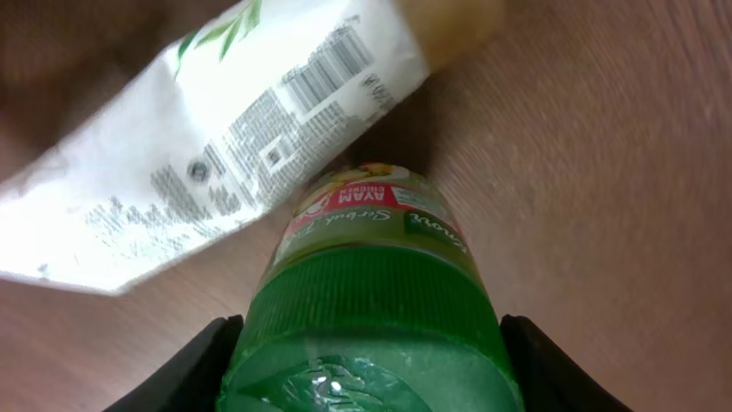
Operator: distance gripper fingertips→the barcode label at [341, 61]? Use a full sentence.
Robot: The barcode label at [341, 61] is located 3.1 in from the end effector's fingertips.
